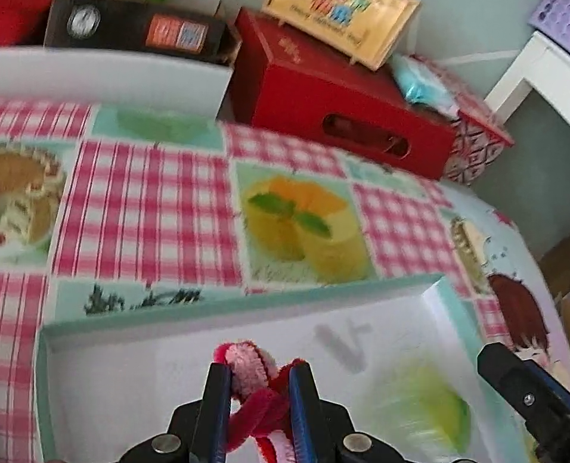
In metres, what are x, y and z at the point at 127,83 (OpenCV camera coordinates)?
(-0.153, -0.154, 0.323)

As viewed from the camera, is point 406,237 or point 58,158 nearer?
point 58,158

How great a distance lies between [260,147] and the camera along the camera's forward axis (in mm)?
334

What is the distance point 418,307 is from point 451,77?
1.935ft

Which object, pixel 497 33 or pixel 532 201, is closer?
pixel 497 33

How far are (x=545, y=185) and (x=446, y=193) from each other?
957mm

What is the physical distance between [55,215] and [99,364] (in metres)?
0.109

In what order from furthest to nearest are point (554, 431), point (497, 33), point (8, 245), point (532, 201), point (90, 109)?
point (532, 201), point (497, 33), point (90, 109), point (8, 245), point (554, 431)

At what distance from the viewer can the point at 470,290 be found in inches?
13.63

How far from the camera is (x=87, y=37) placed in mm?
281

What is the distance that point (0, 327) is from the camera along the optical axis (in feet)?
0.498

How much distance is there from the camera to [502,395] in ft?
0.443

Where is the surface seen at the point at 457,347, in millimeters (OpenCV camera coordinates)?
(144, 90, 267)

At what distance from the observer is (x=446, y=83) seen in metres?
0.612

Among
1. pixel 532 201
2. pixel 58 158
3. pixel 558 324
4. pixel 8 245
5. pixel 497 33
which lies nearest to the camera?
pixel 8 245

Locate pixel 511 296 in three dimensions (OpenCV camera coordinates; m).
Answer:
(0.272, 0.067, 0.371)

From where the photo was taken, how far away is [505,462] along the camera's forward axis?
0.210 m

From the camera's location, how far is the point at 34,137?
238 mm

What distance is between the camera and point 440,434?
8.22 inches

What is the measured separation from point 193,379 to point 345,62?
48.7cm

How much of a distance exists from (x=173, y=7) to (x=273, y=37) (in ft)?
0.612

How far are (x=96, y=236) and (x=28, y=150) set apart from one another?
10.3cm

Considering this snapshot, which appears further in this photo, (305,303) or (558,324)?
(558,324)
